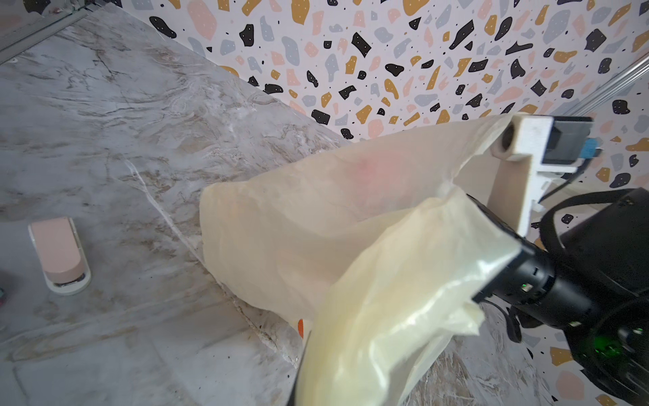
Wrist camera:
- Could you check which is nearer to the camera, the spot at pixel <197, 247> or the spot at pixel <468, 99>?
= spot at pixel <197, 247>
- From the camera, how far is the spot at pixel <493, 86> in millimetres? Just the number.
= 633
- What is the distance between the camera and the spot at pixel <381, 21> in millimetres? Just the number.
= 508
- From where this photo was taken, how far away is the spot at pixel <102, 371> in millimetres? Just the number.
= 193
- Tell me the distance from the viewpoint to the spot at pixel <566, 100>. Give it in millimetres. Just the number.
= 677
